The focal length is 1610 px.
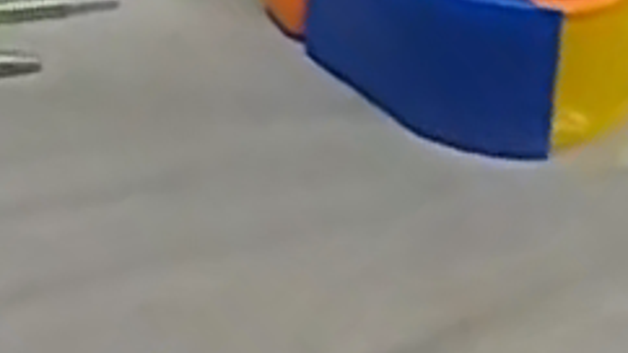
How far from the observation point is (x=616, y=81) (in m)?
0.540

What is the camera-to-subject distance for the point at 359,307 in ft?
1.556

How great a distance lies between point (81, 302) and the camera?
0.476 meters

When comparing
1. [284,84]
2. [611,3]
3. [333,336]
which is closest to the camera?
[333,336]

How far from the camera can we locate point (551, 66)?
501 mm

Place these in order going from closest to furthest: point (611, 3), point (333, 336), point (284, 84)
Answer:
point (333, 336)
point (611, 3)
point (284, 84)

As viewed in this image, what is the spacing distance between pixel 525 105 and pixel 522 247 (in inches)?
1.95

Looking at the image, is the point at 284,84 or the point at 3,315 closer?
the point at 3,315

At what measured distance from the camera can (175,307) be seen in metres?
0.475

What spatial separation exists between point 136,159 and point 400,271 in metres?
0.101

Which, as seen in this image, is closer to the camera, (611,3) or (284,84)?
(611,3)

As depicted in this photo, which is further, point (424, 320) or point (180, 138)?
point (180, 138)

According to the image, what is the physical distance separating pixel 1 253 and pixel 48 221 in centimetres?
2.3

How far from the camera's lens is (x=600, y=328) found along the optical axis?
454 millimetres

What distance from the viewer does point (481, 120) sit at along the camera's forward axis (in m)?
0.522

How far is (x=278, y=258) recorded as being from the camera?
49.5 cm

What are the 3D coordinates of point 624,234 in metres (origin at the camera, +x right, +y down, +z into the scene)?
(0.096, 0.018, 0.492)

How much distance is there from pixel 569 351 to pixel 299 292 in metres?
0.083

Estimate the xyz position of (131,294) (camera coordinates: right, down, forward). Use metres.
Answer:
(-0.054, 0.035, 0.479)

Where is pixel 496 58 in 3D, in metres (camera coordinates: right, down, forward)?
(0.058, -0.038, 0.509)

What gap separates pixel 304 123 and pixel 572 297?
0.127 meters

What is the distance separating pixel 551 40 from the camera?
1.627ft

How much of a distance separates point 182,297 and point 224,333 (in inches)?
0.87
